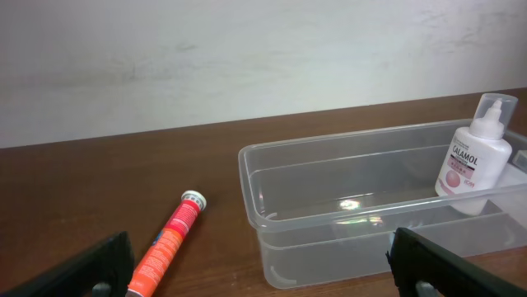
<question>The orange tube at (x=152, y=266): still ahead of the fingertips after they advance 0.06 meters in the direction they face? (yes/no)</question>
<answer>yes</answer>
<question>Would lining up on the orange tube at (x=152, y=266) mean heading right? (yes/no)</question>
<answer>no</answer>
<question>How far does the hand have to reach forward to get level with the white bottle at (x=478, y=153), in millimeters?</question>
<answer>198 millimeters</answer>
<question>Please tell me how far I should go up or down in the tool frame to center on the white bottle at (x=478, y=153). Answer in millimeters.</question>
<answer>down by 64 millimeters</answer>
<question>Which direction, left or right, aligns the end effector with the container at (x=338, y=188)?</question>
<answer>right</answer>
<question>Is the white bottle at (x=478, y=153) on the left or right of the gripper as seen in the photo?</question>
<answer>right</answer>
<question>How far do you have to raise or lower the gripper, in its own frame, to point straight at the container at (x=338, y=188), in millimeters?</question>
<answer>down by 134 millimeters</answer>
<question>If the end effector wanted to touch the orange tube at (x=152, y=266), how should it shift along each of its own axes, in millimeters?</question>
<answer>left by 111 millimeters / down by 149 millimeters / forward by 115 millimeters</answer>
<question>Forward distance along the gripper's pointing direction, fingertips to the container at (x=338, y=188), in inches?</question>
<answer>9.1 inches</answer>
